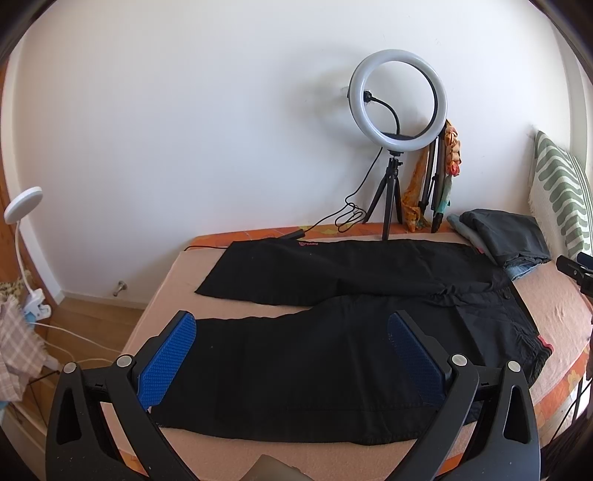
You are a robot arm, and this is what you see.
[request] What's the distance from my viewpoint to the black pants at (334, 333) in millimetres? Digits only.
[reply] 307
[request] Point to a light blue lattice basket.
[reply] No light blue lattice basket in view
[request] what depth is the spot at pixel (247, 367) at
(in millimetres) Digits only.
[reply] 273
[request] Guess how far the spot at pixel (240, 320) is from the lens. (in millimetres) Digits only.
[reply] 352
